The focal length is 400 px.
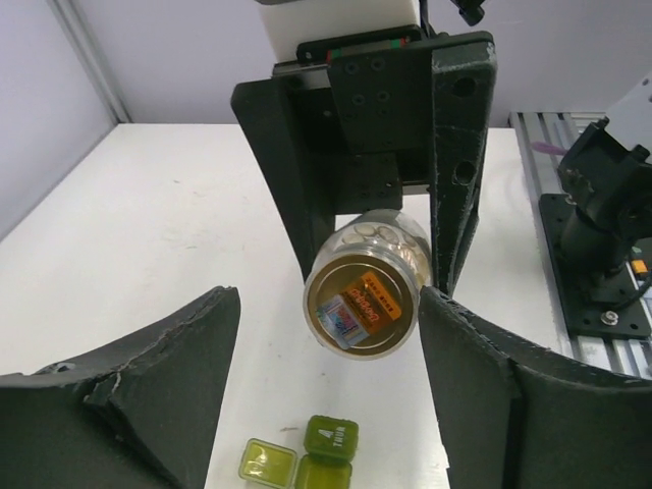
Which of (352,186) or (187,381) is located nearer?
(187,381)

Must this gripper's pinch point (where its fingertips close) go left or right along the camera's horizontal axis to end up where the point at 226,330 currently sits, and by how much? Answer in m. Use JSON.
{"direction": "left", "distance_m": 0.035}

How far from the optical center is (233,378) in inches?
14.96

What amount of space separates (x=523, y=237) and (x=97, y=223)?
0.560m

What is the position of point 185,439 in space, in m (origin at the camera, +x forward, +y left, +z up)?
(0.101, 0.036, -0.049)

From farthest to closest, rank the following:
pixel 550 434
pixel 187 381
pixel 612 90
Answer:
pixel 612 90 > pixel 187 381 > pixel 550 434

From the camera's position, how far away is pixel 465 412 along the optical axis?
99 millimetres

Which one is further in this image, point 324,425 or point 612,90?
point 612,90

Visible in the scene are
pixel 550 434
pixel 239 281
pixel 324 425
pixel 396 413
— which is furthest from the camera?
pixel 239 281

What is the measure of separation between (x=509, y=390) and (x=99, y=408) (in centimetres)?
7.1

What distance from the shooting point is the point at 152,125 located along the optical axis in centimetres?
72.9

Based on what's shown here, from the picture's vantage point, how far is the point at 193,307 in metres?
0.119

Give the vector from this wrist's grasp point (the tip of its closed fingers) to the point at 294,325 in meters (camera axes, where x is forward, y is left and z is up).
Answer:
(0.263, 0.033, -0.061)

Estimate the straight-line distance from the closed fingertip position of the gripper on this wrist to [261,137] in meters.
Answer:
0.072

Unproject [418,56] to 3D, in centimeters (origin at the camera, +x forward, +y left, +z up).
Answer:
(14.6, -3.4, 7.1)

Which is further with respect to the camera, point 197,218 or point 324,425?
point 197,218

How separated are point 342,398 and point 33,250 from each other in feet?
1.534

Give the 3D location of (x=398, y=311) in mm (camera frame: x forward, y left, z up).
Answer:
(132, -24, -21)

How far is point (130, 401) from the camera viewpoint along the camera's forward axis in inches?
2.90

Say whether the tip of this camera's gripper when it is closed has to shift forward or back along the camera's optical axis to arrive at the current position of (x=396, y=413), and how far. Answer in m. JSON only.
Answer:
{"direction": "forward", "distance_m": 0.193}

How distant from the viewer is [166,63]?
0.682 m

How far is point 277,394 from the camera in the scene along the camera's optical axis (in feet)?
1.197

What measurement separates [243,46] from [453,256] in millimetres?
600

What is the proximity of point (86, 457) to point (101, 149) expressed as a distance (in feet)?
2.478

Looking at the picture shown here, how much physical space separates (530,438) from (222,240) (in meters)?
0.473

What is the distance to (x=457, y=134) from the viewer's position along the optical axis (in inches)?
5.93

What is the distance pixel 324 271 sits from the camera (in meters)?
0.136
